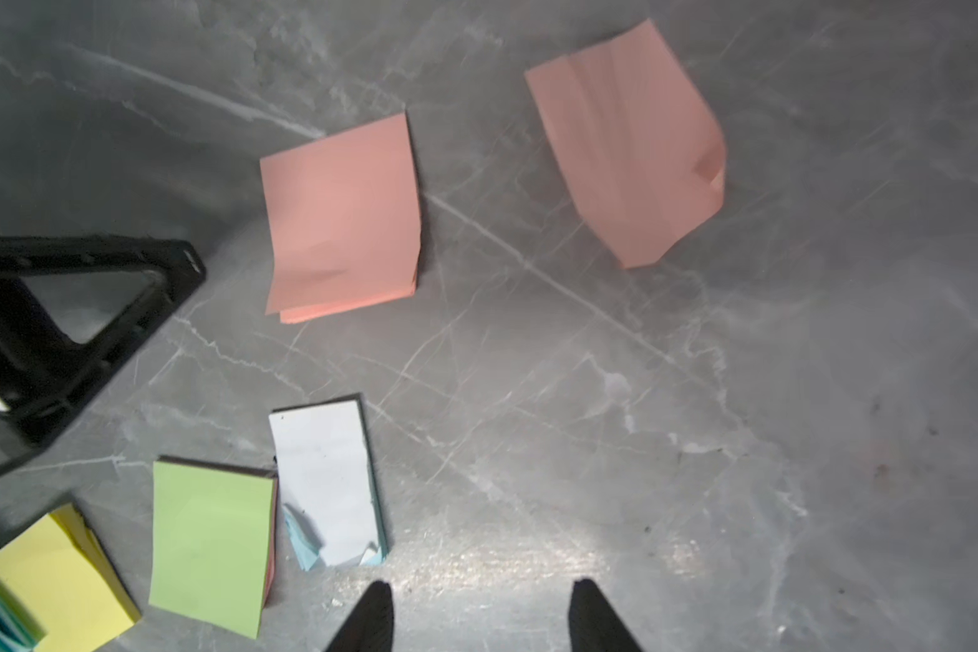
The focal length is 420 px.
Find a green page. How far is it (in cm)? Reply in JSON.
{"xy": [215, 508], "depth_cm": 23.0}
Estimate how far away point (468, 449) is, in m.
0.201
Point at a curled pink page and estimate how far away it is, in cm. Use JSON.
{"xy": [631, 126], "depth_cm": 17.4}
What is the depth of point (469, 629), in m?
0.208
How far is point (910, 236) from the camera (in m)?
0.159
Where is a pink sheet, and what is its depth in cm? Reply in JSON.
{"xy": [340, 185], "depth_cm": 19.9}
